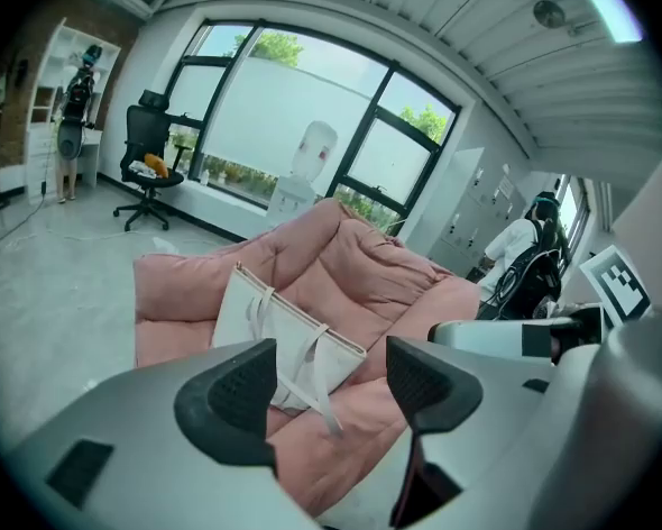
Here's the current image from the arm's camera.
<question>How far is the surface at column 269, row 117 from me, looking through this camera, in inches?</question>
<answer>56.2 inches.</answer>
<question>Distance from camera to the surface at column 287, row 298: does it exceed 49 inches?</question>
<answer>no</answer>
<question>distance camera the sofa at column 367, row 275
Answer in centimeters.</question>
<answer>I'd estimate 51.6 centimeters.</answer>
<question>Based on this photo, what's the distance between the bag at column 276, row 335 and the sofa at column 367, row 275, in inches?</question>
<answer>That's roughly 12.1 inches.</answer>
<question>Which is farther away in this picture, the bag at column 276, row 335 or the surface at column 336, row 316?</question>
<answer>the surface at column 336, row 316</answer>
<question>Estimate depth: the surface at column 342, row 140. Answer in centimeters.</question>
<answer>The surface at column 342, row 140 sits about 157.7 centimeters away.</answer>
